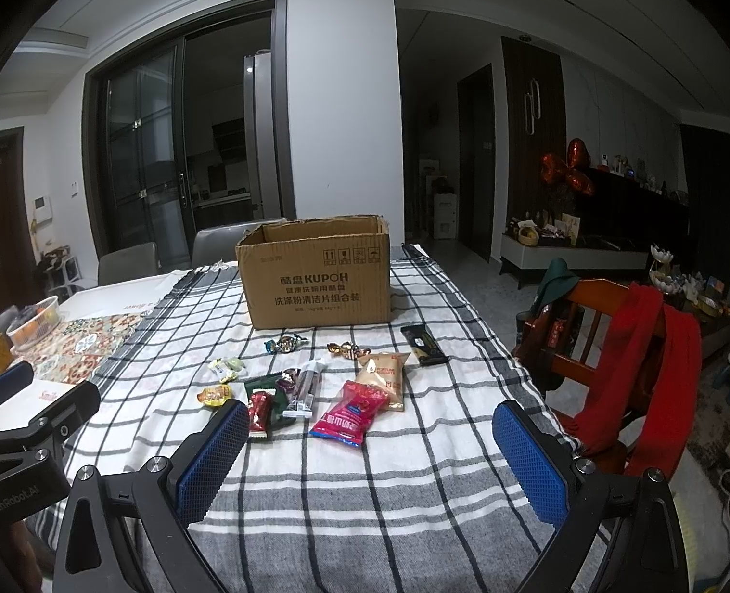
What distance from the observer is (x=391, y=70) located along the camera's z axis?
1.250 m

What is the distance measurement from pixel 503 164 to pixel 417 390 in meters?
2.657

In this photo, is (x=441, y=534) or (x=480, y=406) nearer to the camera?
(x=441, y=534)

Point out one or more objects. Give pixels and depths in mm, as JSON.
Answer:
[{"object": "pink packet", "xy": [352, 415], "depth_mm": 281}, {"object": "black bar", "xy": [423, 345], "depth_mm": 406}, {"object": "red scarf", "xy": [620, 359], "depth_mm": 371}, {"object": "tan biscuit packet", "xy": [384, 377], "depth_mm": 322}, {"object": "open cardboard box", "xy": [319, 285], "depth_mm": 446}, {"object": "red candy packet", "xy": [260, 413], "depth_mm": 279}]

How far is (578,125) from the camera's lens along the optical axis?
1965 millimetres

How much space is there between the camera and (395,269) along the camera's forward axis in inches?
28.35

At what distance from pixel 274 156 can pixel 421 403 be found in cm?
160.2

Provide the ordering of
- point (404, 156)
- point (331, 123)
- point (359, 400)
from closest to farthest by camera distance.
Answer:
point (359, 400) → point (331, 123) → point (404, 156)

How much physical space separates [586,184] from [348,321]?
263.0 centimetres

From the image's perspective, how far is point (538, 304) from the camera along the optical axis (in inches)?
21.59

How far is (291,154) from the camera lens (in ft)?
4.660

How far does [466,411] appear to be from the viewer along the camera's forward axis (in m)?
0.299

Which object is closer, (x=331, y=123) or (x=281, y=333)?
(x=281, y=333)

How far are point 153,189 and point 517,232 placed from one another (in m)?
2.756

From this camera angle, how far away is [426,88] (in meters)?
3.173

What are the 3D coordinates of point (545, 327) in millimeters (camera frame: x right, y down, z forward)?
(360, 58, 512)

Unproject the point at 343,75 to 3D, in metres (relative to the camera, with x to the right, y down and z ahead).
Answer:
(-0.120, -1.170, 1.249)

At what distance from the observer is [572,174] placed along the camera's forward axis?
197.6 cm
